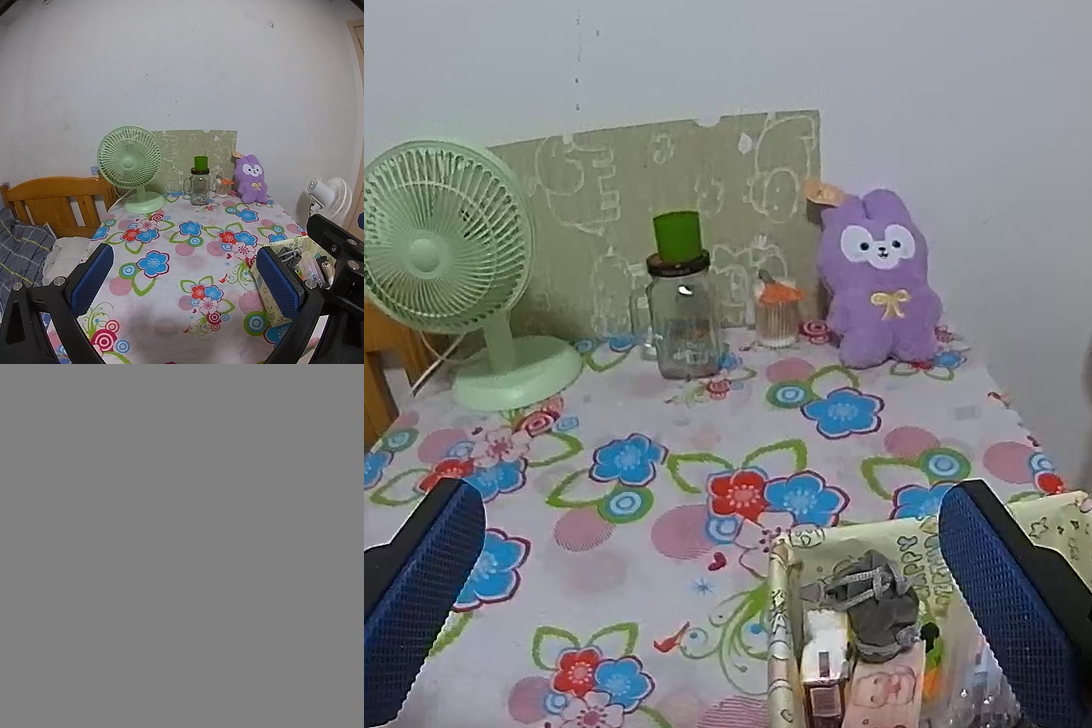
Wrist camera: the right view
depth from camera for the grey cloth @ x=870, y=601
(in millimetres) It's about 258 mm away.
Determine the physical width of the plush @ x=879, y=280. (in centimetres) 12.3 cm wide.
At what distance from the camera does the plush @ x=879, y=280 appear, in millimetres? It's about 652 mm away.
